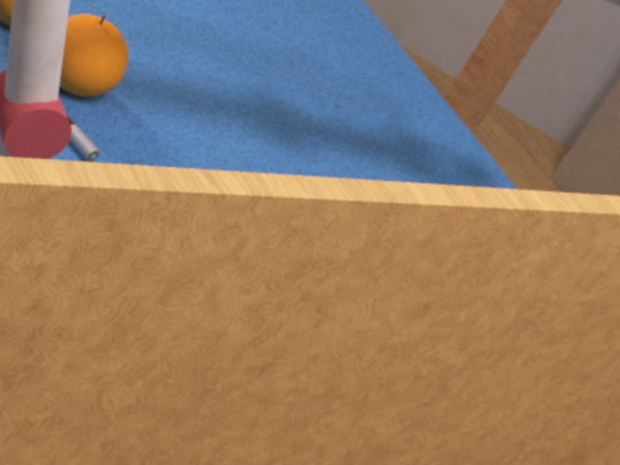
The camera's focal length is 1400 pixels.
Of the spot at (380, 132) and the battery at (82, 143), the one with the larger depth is the spot at (380, 132).
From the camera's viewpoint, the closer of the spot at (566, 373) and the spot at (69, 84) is the spot at (566, 373).
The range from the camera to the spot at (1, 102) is 1062 millimeters.
